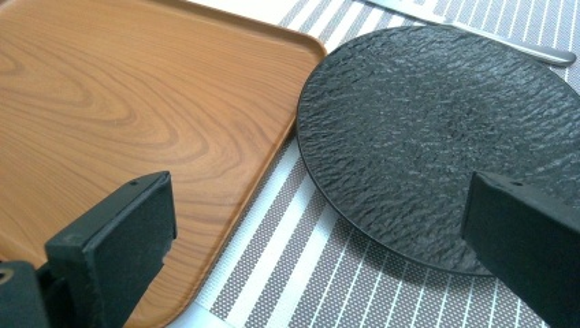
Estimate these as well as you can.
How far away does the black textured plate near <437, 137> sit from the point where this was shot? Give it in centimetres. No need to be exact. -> ~22 cm
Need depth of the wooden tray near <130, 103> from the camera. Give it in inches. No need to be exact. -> ~10 in
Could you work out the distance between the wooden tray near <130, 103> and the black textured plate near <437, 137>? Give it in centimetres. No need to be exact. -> ~25 cm
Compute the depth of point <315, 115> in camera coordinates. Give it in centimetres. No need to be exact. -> ~22 cm
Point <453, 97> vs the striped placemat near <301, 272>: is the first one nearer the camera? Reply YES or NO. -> NO
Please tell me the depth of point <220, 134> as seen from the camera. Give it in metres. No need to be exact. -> ~0.24 m
